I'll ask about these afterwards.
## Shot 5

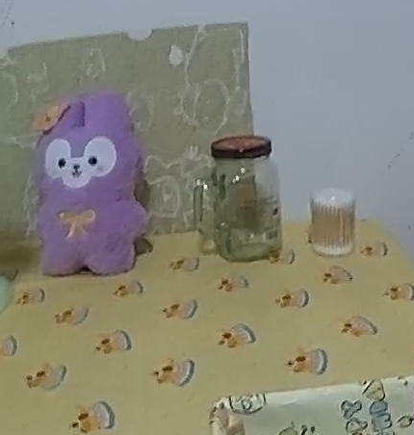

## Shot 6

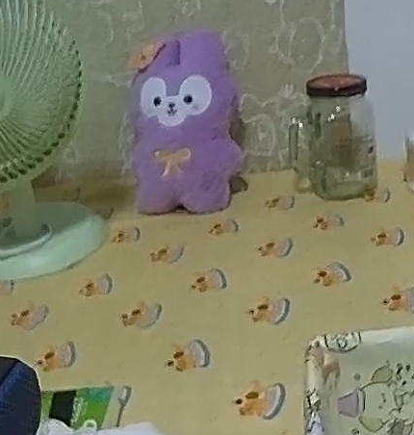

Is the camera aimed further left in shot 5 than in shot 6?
No.
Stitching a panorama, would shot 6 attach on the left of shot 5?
Yes.
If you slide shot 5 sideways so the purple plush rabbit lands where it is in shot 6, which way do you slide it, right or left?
Right.
